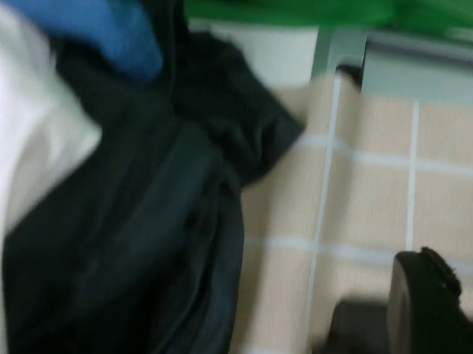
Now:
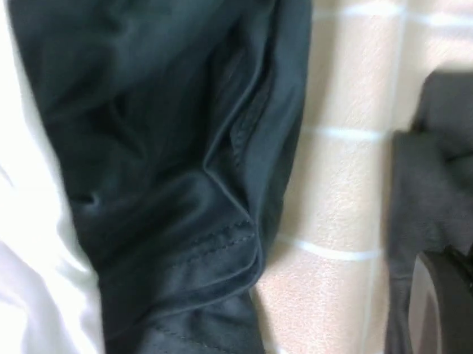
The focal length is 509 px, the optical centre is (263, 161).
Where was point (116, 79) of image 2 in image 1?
[73, 308]
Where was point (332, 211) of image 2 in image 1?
out of view
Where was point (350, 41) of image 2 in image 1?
[275, 267]
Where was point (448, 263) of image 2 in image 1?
on the gripper
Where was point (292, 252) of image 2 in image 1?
out of view
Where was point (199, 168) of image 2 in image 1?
out of view
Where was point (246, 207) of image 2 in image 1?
out of view
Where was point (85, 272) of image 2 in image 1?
out of view
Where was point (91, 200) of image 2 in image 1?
out of view
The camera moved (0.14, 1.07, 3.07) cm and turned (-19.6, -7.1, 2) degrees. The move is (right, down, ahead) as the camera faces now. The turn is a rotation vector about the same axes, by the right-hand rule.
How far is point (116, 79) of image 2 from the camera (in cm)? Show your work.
Match in image 1: (73, 308)
Lens distortion: small
With the camera's turn undone = (73, 308) rotated by (19.6, 7.1, -2) degrees = (150, 133)
Disparity in y = 133 - 79 = 54 px
Pixels from centre = 133 - 161 = -28 px
Depth = (focal length * move down - pixels from centre * move ahead) / disparity = (509 * 1.07 - (-28) * 3.07) / 54 = (544.63 - (-85.96)) / 54 = 630.59 / 54 = 11.7 cm
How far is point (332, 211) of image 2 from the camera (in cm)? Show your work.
Match in image 1: out of view, so can't triangulate
Depth by eye ≈ 16.7 cm
